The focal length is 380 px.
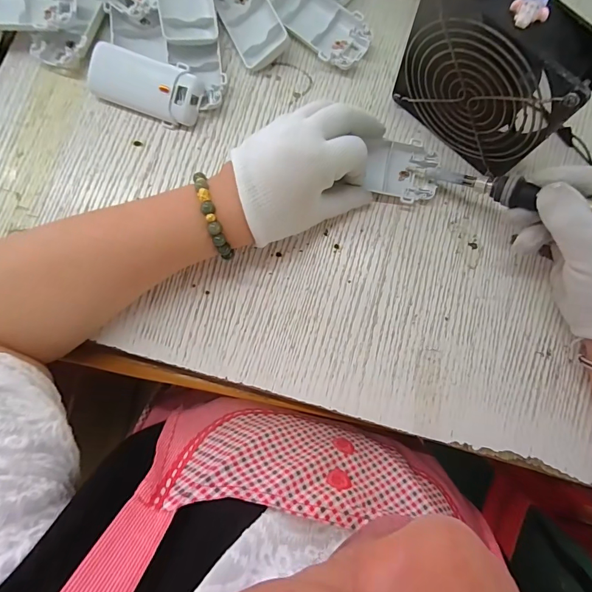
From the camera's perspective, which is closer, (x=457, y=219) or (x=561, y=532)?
(x=457, y=219)

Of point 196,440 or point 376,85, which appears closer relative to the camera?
point 196,440

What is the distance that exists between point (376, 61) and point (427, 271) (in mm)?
196

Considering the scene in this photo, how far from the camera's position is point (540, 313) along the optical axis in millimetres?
294

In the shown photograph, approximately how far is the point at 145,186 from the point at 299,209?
0.150 meters

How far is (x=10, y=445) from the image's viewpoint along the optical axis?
0.722ft

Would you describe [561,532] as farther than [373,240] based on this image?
Yes

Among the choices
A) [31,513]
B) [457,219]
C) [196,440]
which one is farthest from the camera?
[457,219]

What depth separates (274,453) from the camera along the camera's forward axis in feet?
0.868

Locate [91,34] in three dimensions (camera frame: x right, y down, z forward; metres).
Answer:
(-0.172, -0.224, 0.329)

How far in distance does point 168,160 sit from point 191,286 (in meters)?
0.112

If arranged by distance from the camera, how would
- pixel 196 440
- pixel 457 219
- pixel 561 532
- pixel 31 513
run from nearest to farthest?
pixel 31 513
pixel 196 440
pixel 457 219
pixel 561 532

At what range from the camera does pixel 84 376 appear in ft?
1.898

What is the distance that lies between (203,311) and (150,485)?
0.430ft

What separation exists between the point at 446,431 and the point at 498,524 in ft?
2.487

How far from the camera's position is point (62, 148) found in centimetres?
34.0

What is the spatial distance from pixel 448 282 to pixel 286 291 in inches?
5.32

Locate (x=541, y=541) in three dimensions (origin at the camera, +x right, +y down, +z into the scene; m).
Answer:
(0.469, 0.465, 0.697)

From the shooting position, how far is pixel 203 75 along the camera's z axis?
0.324m

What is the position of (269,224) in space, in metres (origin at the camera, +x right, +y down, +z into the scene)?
(-0.017, -0.050, 0.261)

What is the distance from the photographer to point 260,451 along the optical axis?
0.856ft

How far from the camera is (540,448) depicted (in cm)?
28.6

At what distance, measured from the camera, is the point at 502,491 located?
85.7cm
